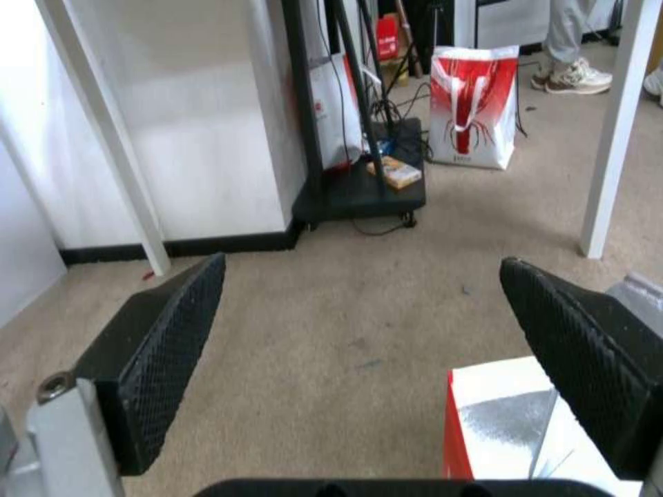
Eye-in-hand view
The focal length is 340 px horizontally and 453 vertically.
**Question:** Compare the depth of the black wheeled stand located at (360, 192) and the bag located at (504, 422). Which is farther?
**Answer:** the black wheeled stand

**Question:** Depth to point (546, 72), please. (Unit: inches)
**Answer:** 70.0 inches

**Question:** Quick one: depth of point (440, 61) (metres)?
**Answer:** 1.175 metres

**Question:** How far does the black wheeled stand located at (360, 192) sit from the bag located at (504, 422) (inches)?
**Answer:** 32.6 inches

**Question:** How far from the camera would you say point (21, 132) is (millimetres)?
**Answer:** 1043 millimetres

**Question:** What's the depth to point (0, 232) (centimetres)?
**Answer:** 101.3 centimetres

